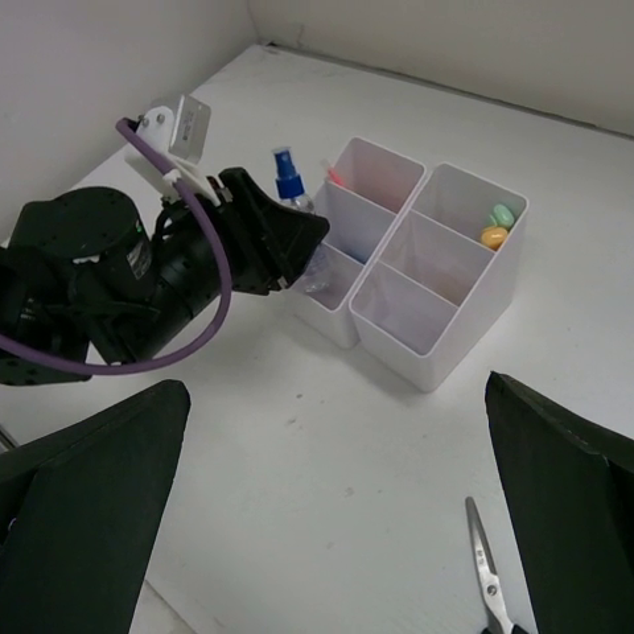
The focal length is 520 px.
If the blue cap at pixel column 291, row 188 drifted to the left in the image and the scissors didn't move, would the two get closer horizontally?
no
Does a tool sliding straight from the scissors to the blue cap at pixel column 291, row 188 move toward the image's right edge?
no
